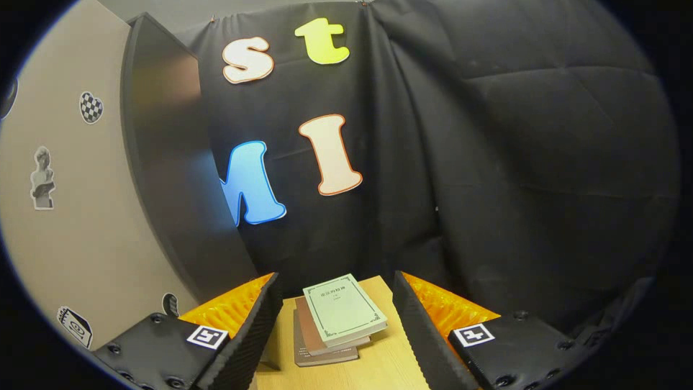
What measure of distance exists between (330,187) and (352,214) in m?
0.05

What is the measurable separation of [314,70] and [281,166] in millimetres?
155

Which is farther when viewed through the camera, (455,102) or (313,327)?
(455,102)

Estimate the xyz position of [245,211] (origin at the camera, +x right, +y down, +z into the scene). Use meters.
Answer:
(-0.130, 0.025, 0.275)

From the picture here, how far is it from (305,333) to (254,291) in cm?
12.2

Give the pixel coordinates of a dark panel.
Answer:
(169,178)

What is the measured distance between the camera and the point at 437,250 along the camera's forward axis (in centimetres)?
35.9

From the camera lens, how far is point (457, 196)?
0.32 meters

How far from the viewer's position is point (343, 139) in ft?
0.96

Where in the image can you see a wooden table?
(371, 386)

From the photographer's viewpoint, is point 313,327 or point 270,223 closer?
point 313,327

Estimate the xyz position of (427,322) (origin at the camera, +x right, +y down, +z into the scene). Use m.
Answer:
(0.035, 0.062, 0.080)

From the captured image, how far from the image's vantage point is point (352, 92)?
0.28 meters

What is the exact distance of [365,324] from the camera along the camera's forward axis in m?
0.18

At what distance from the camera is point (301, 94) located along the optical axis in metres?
0.27

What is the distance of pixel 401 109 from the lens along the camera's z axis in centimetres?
30.2

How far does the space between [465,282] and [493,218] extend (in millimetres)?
144

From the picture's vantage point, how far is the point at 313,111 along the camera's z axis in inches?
10.89

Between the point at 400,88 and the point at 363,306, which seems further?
the point at 400,88
